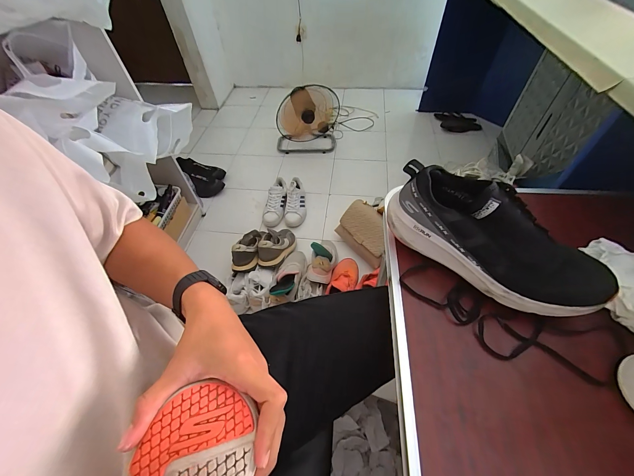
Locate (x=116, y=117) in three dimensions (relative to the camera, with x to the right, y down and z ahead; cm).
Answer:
(-56.4, -33.8, 76.2)

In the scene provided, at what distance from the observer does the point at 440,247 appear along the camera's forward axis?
0.369 metres

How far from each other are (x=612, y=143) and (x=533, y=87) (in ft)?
1.687

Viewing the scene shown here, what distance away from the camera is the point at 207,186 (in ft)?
4.396

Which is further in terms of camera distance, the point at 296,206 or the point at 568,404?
the point at 296,206

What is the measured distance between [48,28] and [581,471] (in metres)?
1.293

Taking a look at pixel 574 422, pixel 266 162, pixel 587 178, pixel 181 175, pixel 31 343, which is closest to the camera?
pixel 31 343

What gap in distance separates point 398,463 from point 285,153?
1405 mm

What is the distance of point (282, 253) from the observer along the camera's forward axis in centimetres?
101.9

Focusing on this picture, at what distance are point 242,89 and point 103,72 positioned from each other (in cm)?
137.2

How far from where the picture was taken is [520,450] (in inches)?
10.84

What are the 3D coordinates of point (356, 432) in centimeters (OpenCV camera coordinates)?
(8.5, 41.4, 57.7)

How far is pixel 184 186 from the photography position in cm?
112.8

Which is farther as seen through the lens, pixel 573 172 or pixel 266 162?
pixel 266 162

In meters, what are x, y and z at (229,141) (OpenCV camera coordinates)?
(-0.543, -0.600, 1.683)

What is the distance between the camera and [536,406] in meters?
0.298

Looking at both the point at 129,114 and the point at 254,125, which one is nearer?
the point at 129,114

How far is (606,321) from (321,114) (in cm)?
158.3

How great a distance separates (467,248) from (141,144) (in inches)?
32.84

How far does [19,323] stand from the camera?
19.9 centimetres

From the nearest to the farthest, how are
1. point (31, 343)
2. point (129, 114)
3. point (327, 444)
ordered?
point (31, 343)
point (327, 444)
point (129, 114)

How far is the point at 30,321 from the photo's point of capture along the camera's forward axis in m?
0.205

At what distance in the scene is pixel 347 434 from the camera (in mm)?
577
